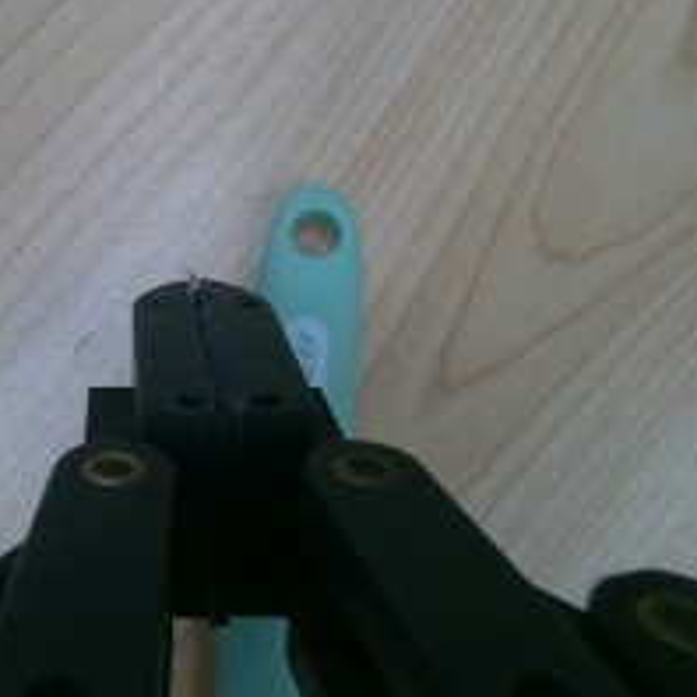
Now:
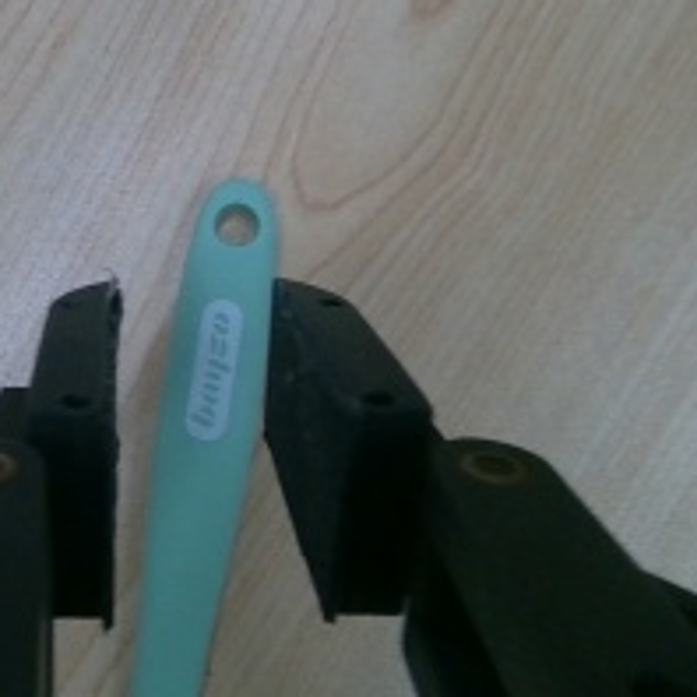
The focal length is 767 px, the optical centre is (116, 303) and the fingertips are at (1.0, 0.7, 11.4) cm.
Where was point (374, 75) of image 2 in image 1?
[636, 119]
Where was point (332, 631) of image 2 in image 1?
out of view
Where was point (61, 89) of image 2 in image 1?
[278, 91]
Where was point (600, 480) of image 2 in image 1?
out of view
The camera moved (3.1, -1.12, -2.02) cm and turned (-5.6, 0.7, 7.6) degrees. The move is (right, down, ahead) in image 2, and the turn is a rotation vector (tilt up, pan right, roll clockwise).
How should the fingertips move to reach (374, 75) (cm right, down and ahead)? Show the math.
In image 1: (636, 119)
Lens distortion: small
With the camera's turn undone = (636, 119) rotated by (5.6, -0.7, -7.6) degrees = (605, -30)
Shift in x = 605 − 374 = 231 px
Pixels from centre = 605 − 116 = 489 px
Depth = (focal length × move right − pixels from centre × move ahead) ÷ shift = (767 × 3.1 − 489 × (-2.02)) ÷ 231 = (2377.7 − (-987.78)) ÷ 231 = 3365.48 ÷ 231 = 14.6 cm
Right of the camera = (x − centre x) × depth ÷ focal length = (374 − 116) × 14.6 ÷ 767 = 4.9 cm
Down from the camera = (y − centre y) × depth ÷ focal length = (75 − 303) × 14.6 ÷ 767 = -4.3 cm
Offset = (right, down, depth) − fingertips = (4.9, -4.3, 14.6) − (1.0, 0.7, 11.4) = (3.9, -5.0, 3.2) cm
Would the fingertips close on that exact spot? no
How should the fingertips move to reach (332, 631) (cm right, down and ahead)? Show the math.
In image 1: out of view, so can't triangulate
Depth ≈ 13.8 cm
Right of the camera = (x − centre x) × depth ÷ focal length = (332 − 116) × 13.8 ÷ 767 = 3.9 cm
Down from the camera = (y − centre y) × depth ÷ focal length = (631 − 303) × 13.8 ÷ 767 = 5.9 cm
Offset = (right, down, depth) − fingertips = (3.9, 5.9, 13.8) − (1.0, 0.7, 11.4) = (2.9, 5.2, 2.4) cm
Would the fingertips close on that exact spot? no
